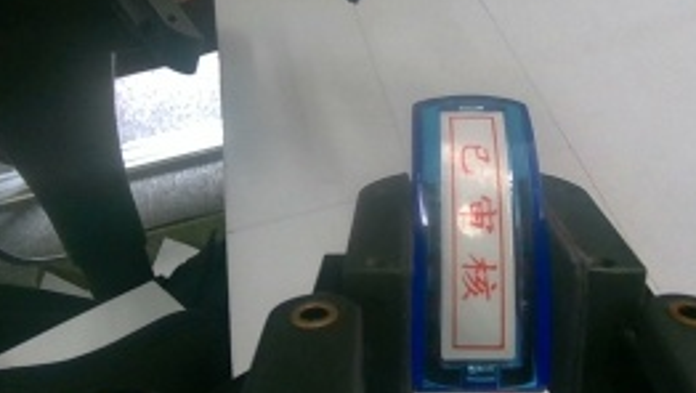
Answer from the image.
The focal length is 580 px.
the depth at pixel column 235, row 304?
11.6 inches
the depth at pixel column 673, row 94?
13.0 inches
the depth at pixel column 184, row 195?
52.1 inches
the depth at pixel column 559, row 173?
12.2 inches
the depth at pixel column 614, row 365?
2.8 inches
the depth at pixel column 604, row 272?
2.7 inches
